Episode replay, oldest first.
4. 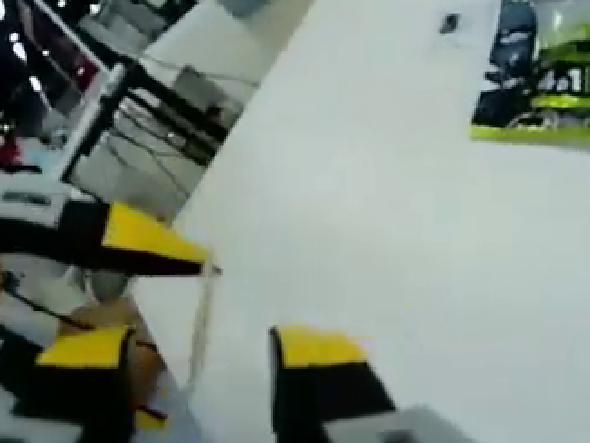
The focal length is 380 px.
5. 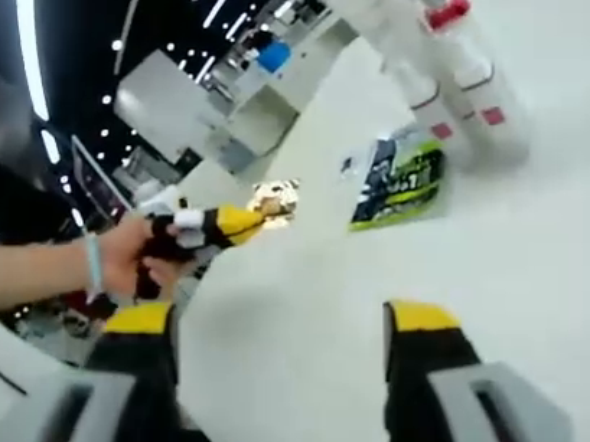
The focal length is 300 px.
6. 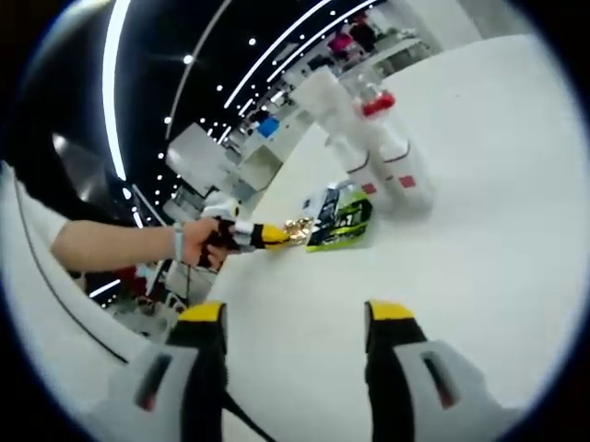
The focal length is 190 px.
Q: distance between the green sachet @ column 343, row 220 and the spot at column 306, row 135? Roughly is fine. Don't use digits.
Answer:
seventy-eight centimetres
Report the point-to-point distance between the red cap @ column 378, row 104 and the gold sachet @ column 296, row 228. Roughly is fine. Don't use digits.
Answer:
twenty-seven centimetres
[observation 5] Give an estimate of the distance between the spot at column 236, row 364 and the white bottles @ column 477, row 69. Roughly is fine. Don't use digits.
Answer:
thirty-seven centimetres
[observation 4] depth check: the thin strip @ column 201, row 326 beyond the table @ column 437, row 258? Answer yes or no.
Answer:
yes
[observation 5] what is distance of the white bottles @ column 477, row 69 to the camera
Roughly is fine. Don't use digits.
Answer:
fifteen centimetres
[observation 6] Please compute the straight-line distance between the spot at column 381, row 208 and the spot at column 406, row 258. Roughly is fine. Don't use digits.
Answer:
seven centimetres
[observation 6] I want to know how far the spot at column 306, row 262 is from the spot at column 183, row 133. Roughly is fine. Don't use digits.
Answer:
five hundred ten centimetres
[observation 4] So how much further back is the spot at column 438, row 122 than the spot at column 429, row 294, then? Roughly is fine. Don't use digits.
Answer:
six centimetres
